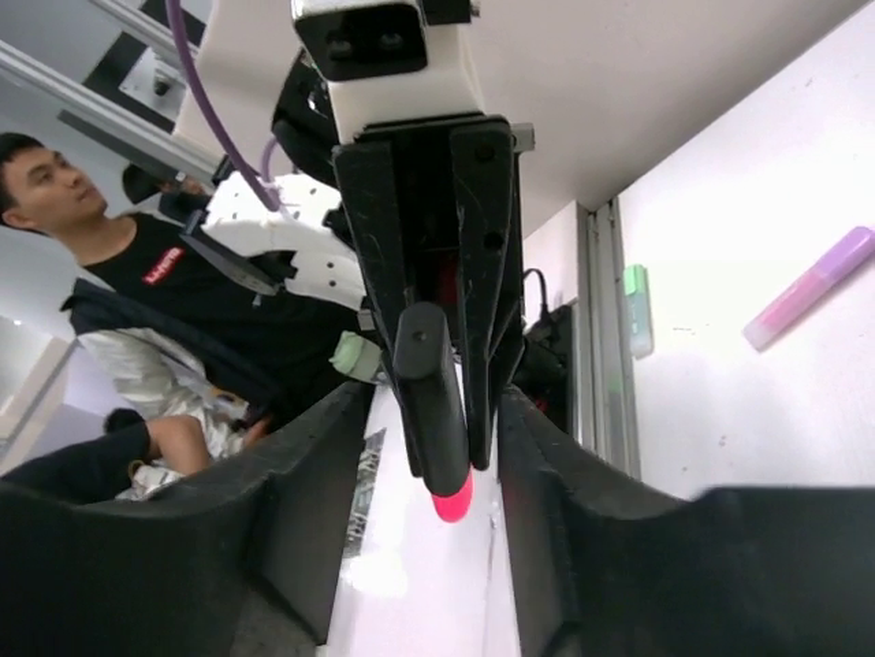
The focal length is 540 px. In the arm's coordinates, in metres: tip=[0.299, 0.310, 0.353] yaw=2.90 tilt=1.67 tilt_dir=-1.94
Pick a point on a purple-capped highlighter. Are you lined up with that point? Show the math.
Purple-capped highlighter: at (855, 249)
Where the gripper would land if lowered vertically: (440, 399)
Error right in the image ~ 0.108 m
Error up in the image ~ 0.241 m
Image right, in the arm's axes = (cos(yaw), sin(yaw)) = (cos(2.90), sin(2.90)) = (-0.971, 0.239)
Image up, in the arm's axes = (-sin(yaw), cos(yaw)) = (-0.239, -0.971)
Move = error right * image right + error up * image up = 0.108 * (-0.971, 0.239) + 0.241 * (-0.239, -0.971) = (-0.162, -0.208) m
New position = tip + move = (0.299, 0.310) + (-0.162, -0.208) = (0.137, 0.102) m
Length of the move = sqrt((-0.162)**2 + (-0.208)**2) = 0.264 m
Lined up (within 0.02 m)? 0.264 >= 0.02, so no
